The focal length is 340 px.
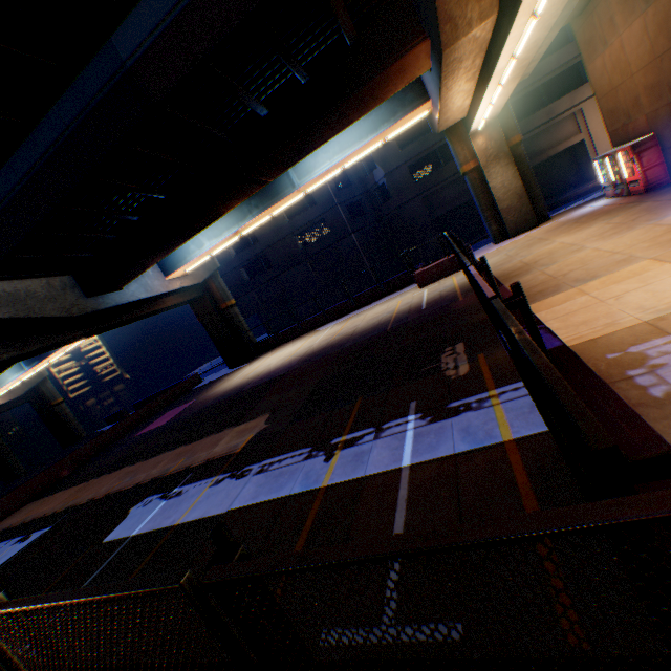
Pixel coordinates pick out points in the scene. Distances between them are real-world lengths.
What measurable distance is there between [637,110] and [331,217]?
76.3ft

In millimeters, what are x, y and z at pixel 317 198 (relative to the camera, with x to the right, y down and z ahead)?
(-1782, -13292, 32594)

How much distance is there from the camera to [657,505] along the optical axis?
84cm

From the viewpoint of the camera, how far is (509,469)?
4086 millimetres

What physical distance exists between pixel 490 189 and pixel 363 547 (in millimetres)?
21628

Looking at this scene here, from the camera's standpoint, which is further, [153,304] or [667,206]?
[153,304]

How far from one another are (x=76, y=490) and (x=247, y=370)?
1051cm

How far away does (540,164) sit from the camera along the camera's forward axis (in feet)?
97.7

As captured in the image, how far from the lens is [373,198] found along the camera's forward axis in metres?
33.2

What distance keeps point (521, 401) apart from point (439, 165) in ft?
97.8

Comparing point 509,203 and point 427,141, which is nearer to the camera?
point 509,203

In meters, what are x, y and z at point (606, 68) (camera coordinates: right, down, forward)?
(11.23, -11.05, 13.90)

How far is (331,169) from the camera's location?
1697cm

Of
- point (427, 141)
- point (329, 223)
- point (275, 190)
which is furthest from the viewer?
point (329, 223)

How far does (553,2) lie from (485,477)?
1073cm

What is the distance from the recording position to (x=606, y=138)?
25484 mm

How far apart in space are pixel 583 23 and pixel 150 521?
77.5 ft

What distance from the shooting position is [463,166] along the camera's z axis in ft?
63.0

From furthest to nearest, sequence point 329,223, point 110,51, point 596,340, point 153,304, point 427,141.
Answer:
point 329,223, point 427,141, point 153,304, point 110,51, point 596,340

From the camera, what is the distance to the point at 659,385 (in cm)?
414

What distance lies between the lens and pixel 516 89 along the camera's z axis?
85.3 ft

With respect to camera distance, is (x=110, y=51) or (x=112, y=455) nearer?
(x=110, y=51)

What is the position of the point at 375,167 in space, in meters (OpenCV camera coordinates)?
(3.82, -15.92, 31.73)
